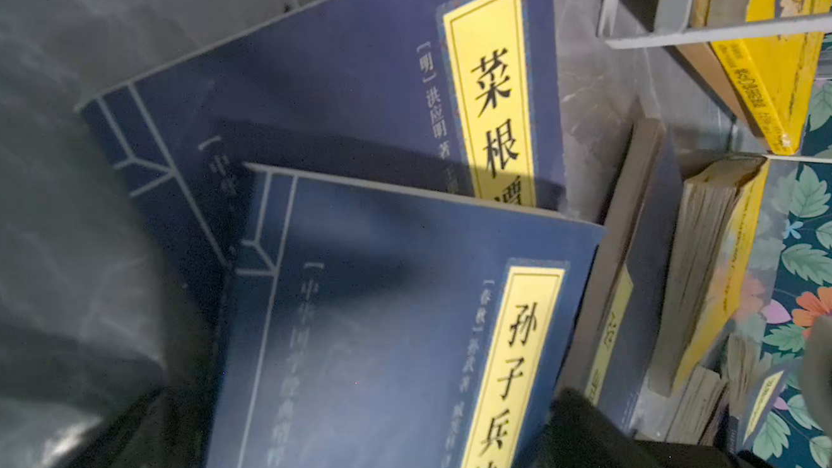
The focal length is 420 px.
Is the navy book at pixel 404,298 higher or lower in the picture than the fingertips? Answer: In the picture, the navy book at pixel 404,298 appears higher than the fingertips.
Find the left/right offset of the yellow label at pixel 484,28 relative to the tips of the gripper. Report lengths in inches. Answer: About 1.4 in to the right, I think.
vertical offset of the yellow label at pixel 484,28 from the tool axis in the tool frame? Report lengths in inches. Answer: Move the gripper 2.7 in up.
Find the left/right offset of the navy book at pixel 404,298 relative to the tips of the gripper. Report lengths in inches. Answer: About 0.4 in to the right, I think.
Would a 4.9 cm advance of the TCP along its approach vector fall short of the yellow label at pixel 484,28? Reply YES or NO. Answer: YES
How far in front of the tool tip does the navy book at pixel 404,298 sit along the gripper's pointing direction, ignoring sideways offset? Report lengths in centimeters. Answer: 2.3 cm or so.
